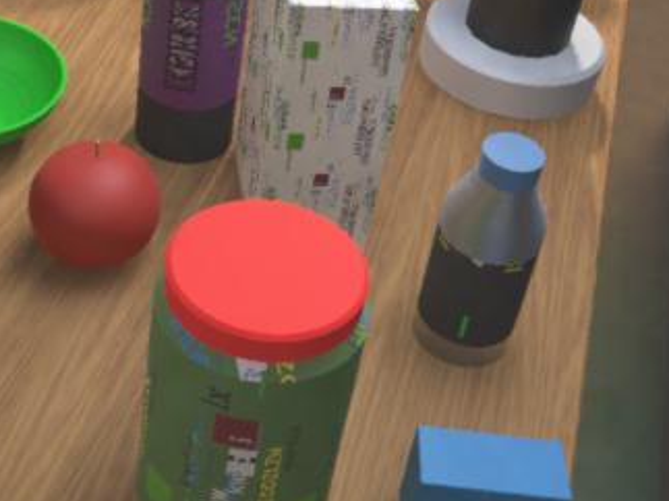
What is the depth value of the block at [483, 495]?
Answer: ~54.9 cm
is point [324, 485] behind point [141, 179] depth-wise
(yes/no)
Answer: No
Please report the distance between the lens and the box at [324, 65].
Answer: ~62.3 cm
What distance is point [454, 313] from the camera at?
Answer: ~64.2 cm
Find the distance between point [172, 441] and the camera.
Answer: ~50.6 cm
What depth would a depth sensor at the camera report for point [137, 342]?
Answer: ~64.0 cm
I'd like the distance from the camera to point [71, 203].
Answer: ~63.0 cm
